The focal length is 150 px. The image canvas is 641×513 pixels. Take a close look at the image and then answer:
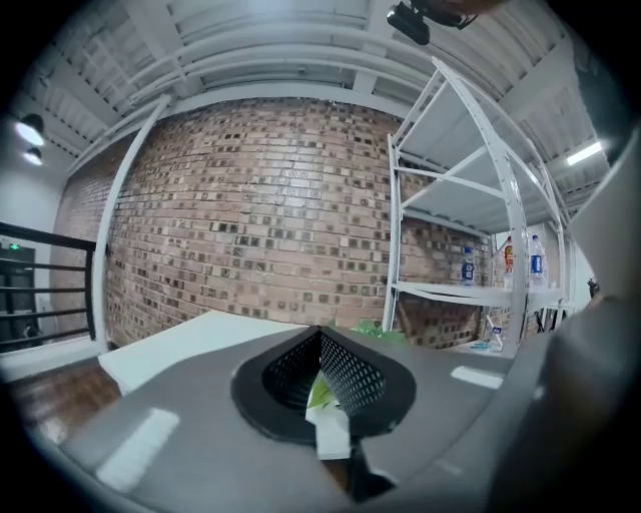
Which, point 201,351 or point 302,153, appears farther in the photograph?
point 302,153

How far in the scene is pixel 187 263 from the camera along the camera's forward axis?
0.71 metres

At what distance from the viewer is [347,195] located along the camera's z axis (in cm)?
81.2

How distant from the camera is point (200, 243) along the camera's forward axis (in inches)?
28.55

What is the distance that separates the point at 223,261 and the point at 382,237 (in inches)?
34.30

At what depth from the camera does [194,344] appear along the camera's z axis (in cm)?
36.7

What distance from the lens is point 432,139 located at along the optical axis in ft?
2.18

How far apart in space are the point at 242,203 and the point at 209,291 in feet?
1.69

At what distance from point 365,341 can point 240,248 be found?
0.80 metres

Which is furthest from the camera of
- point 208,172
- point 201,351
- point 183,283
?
point 208,172

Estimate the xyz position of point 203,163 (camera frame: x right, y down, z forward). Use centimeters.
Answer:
(-78.2, -60.6, 77.2)

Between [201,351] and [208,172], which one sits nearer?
[201,351]

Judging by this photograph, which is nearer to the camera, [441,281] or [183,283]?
[183,283]

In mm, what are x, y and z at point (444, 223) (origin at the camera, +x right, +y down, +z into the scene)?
(786, -192, 795)

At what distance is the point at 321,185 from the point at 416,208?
564 millimetres

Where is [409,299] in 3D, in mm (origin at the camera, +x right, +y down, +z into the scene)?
(505, 257, 772)

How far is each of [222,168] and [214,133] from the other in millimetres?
391

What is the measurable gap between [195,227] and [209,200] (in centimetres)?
18.0

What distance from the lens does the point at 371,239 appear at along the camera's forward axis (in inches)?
31.30

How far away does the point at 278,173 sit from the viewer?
0.80 m

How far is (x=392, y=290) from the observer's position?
71.3cm

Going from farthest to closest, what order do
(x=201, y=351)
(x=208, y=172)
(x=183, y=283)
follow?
(x=208, y=172), (x=183, y=283), (x=201, y=351)

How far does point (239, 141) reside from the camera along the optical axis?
0.80 m
